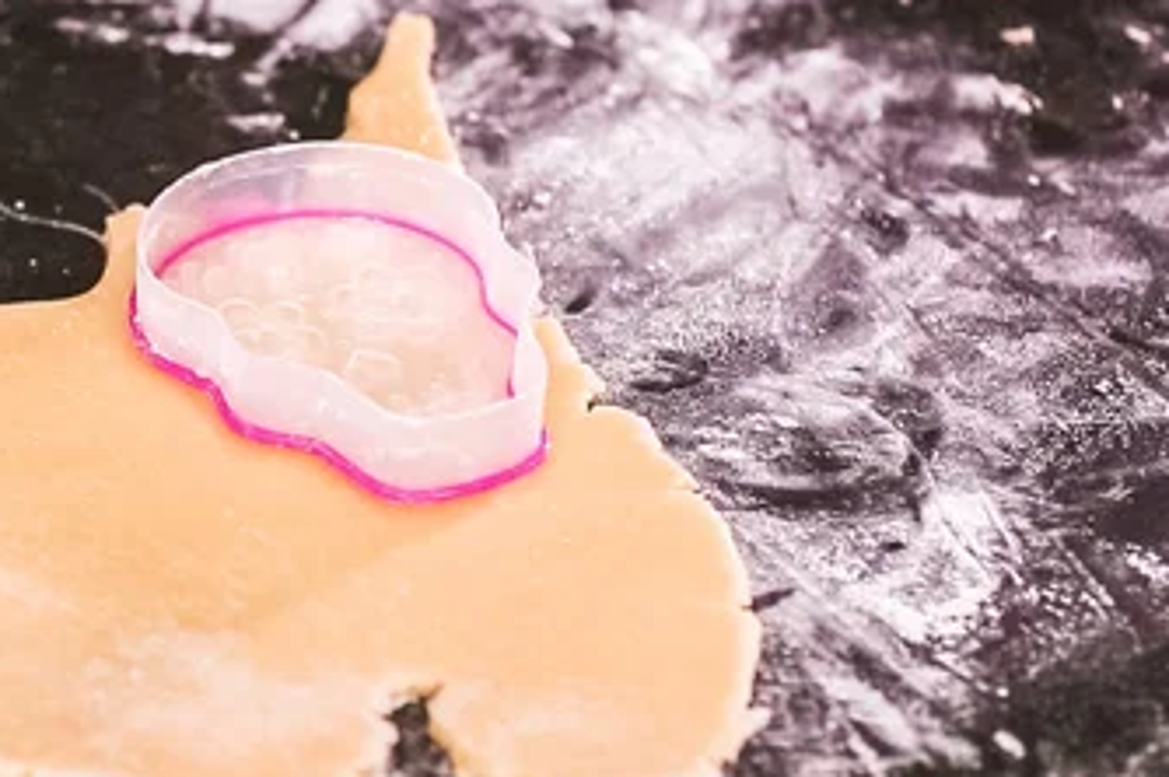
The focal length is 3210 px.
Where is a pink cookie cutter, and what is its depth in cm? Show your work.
Location: (323, 390)
Opposite edges: (162, 194), (544, 453)
Span in pixels = sqrt((544 - 162)^2 + (453 - 194)^2) = 462 px
Real span: about 9.9 cm
Distance = focal length * real span / span in pixels = 3210 * 9.9 / 462 = 68.8 cm
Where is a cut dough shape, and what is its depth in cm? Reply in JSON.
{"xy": [141, 565], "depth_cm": 64.2}
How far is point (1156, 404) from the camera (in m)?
0.702
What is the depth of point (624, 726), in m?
0.614
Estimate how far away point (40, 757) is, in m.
0.602
